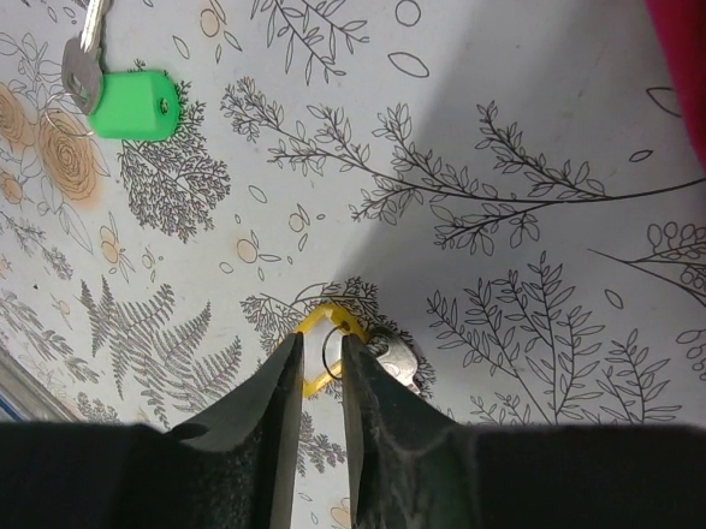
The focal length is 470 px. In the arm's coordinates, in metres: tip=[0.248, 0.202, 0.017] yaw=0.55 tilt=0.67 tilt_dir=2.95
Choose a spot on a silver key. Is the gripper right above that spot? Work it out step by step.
Silver key: at (85, 55)
Where the gripper would land: (335, 330)
Offset right in the image: about -0.101 m
Offset up in the image: about 0.083 m
Image right, in the arm's axes = (cos(yaw), sin(yaw)) = (cos(0.55), sin(0.55)) = (0.853, 0.523)
Image up, in the arm's axes = (-sin(yaw), cos(yaw)) = (-0.523, 0.853)
Move = offset right * image right + offset up * image up = -0.101 * (0.853, 0.523) + 0.083 * (-0.523, 0.853) = (-0.130, 0.018) m
Target = tip + move = (0.248, 0.202) + (-0.130, 0.018) = (0.118, 0.220) m
Length of the move = sqrt((-0.130)^2 + 0.018^2) = 0.131 m
Lined up (within 0.02 m)? 0.131 >= 0.02, so no
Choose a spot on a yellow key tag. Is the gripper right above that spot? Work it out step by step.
Yellow key tag: at (319, 315)
Where the gripper would land: (335, 330)
Offset right in the image: about -0.006 m
Offset up in the image: about 0.004 m
Image right, in the arm's axes = (cos(yaw), sin(yaw)) = (cos(0.55), sin(0.55)) = (0.853, 0.523)
Image up, in the arm's axes = (-sin(yaw), cos(yaw)) = (-0.523, 0.853)
Move = offset right * image right + offset up * image up = -0.006 * (0.853, 0.523) + 0.004 * (-0.523, 0.853) = (-0.007, 0.000) m
Target = tip + move = (0.248, 0.202) + (-0.007, 0.000) = (0.241, 0.202) m
Length of the move = sqrt((-0.007)^2 + 0.000^2) = 0.007 m
Lined up (within 0.02 m)? 0.007 < 0.02, so yes
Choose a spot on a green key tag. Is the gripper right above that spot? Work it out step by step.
Green key tag: at (135, 103)
Where the gripper would land: (335, 330)
Offset right in the image: about -0.077 m
Offset up in the image: about 0.068 m
Image right, in the arm's axes = (cos(yaw), sin(yaw)) = (cos(0.55), sin(0.55)) = (0.853, 0.523)
Image up, in the arm's axes = (-sin(yaw), cos(yaw)) = (-0.523, 0.853)
Move = offset right * image right + offset up * image up = -0.077 * (0.853, 0.523) + 0.068 * (-0.523, 0.853) = (-0.101, 0.018) m
Target = tip + move = (0.248, 0.202) + (-0.101, 0.018) = (0.147, 0.220) m
Length of the move = sqrt((-0.101)^2 + 0.018^2) = 0.103 m
Lined up (within 0.02 m)? 0.103 >= 0.02, so no
